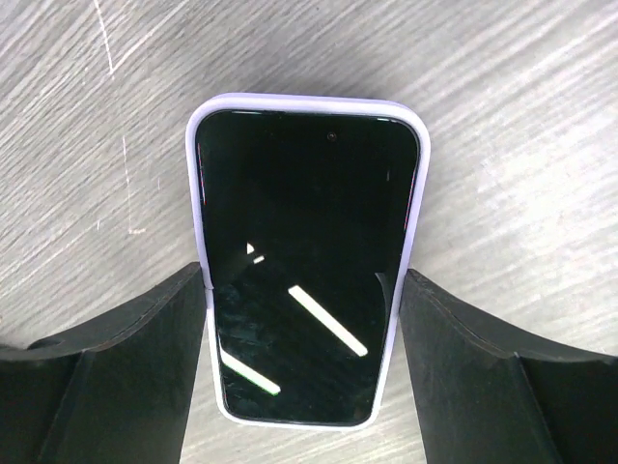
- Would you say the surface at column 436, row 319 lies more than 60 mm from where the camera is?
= Yes
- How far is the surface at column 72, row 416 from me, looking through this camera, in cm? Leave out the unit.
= 6.2
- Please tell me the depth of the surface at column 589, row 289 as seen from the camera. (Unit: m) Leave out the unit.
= 0.155
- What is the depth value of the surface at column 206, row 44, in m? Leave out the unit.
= 0.144
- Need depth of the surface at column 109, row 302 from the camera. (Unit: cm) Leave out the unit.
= 19.1
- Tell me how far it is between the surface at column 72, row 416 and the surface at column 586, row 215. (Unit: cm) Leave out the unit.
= 17.3
